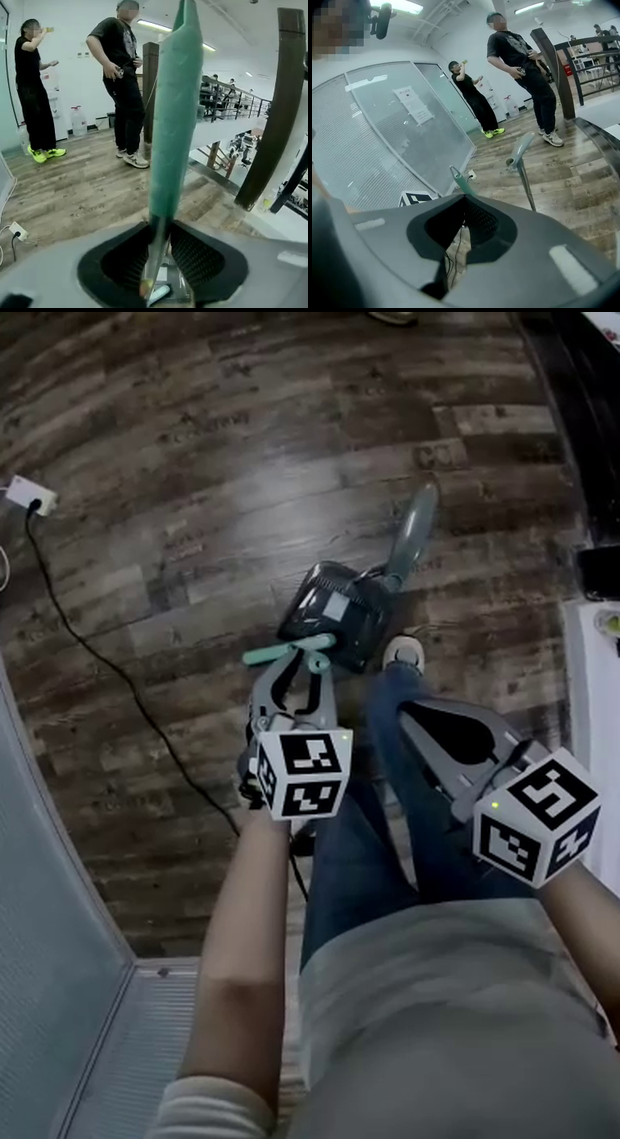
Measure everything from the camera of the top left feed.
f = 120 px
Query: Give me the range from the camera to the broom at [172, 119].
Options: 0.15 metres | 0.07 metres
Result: 0.07 metres
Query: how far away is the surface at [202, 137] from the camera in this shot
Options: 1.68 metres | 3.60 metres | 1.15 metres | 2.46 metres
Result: 2.46 metres
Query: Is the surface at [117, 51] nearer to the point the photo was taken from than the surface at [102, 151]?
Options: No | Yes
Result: Yes
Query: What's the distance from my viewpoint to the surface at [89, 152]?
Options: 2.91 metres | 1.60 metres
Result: 1.60 metres
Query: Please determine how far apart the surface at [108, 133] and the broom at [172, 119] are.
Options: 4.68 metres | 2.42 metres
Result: 2.42 metres
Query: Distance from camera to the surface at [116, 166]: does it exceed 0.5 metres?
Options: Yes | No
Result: Yes
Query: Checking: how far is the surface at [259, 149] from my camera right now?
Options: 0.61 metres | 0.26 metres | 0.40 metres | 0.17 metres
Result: 0.61 metres
